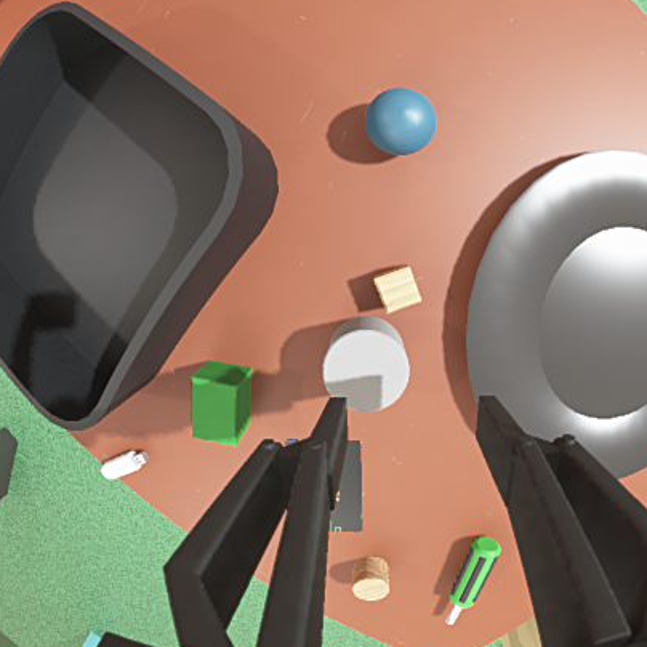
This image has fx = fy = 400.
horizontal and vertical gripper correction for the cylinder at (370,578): Left by 2 cm, down by 18 cm
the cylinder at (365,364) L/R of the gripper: Left
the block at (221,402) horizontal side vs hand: Left
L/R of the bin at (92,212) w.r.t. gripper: Left
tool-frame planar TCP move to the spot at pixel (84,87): Left by 23 cm, up by 21 cm
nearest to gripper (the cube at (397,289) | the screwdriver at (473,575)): The cube
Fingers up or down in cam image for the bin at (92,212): Up
